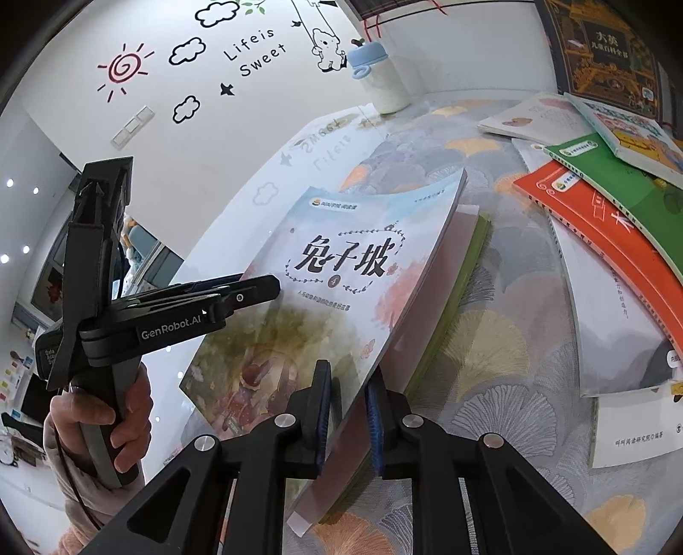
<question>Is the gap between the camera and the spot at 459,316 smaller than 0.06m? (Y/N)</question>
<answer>N</answer>
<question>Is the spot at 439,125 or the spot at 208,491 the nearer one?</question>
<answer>spot at 208,491</answer>
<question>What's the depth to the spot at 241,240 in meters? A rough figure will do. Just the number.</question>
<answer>0.35</answer>
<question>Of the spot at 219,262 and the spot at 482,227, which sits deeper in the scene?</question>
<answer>spot at 219,262</answer>
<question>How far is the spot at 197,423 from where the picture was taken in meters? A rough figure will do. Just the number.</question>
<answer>0.20</answer>
